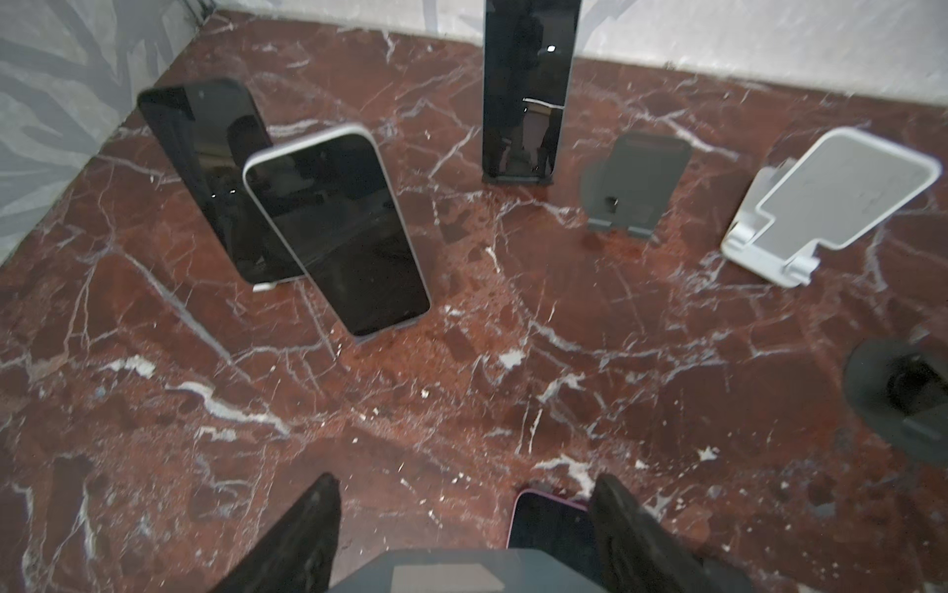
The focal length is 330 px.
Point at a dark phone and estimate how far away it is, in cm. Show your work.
Location: (528, 27)
Opposite edges: (484, 88), (566, 92)
Size in the image = √((566 − 484)² + (92 − 88)²) = 82 px
Actual size ≈ 6.9 cm
Depth = focal length × actual size / size in the image = 330 × 6.9 / 82 = 27.8 cm
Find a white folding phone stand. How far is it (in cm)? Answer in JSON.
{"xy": [821, 198], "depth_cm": 24.8}
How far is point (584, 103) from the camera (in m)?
0.39
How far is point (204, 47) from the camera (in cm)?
47.4
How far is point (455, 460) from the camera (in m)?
0.26
